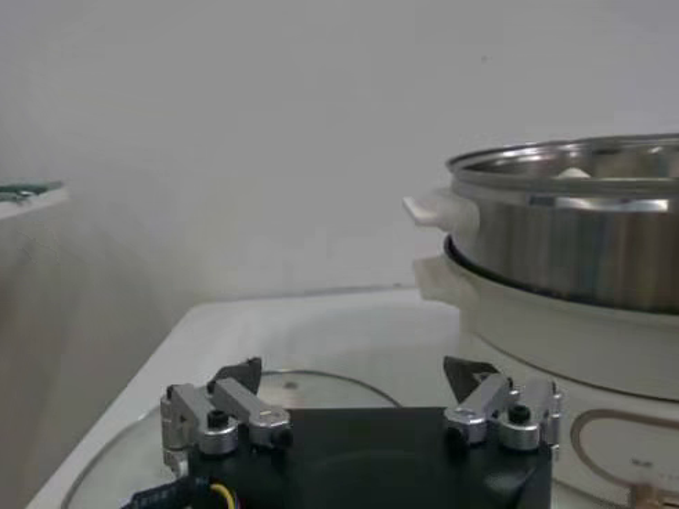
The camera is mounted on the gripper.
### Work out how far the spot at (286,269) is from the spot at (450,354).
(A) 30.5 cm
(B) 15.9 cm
(A) 30.5 cm

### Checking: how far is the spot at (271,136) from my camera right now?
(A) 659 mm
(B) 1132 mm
(A) 659 mm

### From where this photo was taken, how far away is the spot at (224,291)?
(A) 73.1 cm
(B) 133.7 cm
(A) 73.1 cm

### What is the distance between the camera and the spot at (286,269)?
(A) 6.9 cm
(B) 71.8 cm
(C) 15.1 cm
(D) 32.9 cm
(B) 71.8 cm

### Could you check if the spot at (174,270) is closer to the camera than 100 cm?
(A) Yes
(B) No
(A) Yes

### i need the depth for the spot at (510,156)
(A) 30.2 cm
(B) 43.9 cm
(B) 43.9 cm

